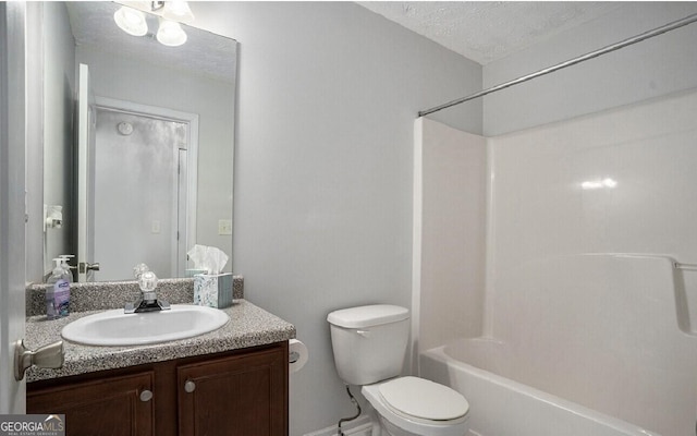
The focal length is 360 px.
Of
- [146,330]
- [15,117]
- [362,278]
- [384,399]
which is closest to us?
[15,117]

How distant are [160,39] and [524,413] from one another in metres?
2.28

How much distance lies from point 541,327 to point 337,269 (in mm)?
1408

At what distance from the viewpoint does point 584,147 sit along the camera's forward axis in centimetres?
216

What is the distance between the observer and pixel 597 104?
7.07 ft

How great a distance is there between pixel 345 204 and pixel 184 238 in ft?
2.79

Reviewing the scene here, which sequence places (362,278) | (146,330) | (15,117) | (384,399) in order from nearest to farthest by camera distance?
(15,117), (146,330), (384,399), (362,278)

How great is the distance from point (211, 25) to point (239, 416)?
5.20ft

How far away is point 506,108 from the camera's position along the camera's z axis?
2.62 m

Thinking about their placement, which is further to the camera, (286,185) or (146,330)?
(286,185)

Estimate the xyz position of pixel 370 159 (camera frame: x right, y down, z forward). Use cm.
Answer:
(13, -35, 212)

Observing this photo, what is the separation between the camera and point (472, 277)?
8.36ft

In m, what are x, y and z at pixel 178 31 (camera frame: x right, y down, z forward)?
(-0.72, -0.79, 1.51)

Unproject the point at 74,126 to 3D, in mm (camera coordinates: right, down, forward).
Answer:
(-1034, -343, 1347)

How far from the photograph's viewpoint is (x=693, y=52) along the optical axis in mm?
1821

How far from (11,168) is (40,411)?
0.64 m

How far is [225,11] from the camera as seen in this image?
1634mm

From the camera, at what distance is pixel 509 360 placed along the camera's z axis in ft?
7.87

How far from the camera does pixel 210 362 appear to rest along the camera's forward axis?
1.04 m

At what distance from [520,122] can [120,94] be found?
2.42 meters

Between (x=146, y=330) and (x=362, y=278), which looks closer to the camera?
(x=146, y=330)

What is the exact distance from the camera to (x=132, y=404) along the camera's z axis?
94 centimetres

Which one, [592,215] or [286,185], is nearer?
[286,185]
